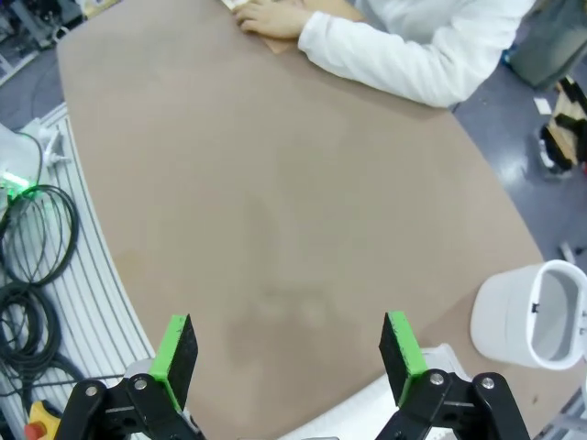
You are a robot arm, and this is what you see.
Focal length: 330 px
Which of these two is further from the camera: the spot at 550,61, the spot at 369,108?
the spot at 550,61
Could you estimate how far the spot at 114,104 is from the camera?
49.9 cm
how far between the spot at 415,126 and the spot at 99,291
64.4 cm
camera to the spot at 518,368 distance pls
41.3 cm
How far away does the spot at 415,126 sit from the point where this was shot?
50.1 cm
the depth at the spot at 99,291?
56.1 cm
